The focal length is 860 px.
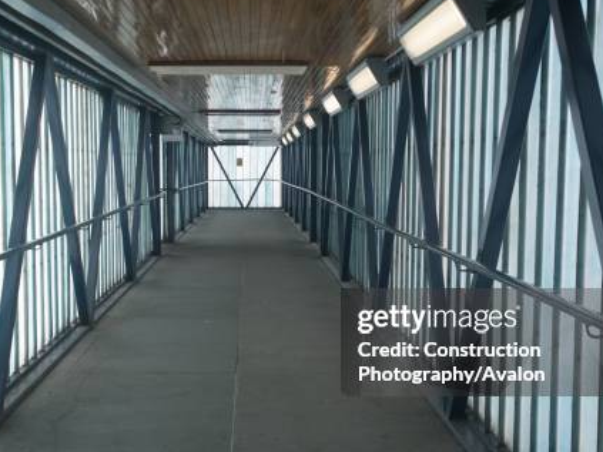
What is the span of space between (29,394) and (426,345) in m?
3.10

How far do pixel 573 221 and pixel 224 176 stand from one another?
97.9ft

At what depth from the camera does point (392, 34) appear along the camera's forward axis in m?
7.07

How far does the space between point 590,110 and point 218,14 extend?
148 inches

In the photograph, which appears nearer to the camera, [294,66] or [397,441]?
[397,441]

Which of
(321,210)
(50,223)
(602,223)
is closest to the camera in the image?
(602,223)

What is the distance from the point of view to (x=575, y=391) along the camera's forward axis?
391 cm

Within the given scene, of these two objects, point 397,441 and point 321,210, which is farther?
point 321,210

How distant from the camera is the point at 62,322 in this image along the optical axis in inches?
332

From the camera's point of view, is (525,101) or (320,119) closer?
(525,101)

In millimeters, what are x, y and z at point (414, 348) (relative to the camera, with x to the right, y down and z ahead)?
(994, 1084, 7660)

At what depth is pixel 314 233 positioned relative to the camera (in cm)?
1798

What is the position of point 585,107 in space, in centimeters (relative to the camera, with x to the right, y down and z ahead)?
(111, -46, 344)

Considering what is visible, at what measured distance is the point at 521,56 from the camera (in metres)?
4.26

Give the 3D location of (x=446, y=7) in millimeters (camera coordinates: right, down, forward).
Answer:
(855, -1285, 5164)

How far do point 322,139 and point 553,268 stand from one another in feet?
40.3

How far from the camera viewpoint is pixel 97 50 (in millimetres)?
7502

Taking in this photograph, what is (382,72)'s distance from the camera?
8.45 m

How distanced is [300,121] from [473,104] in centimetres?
1417

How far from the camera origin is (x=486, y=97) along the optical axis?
5698mm

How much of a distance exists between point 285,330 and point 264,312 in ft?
3.29

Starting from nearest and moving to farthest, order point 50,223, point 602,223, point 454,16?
point 602,223 < point 454,16 < point 50,223

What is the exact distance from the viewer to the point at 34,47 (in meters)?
6.67
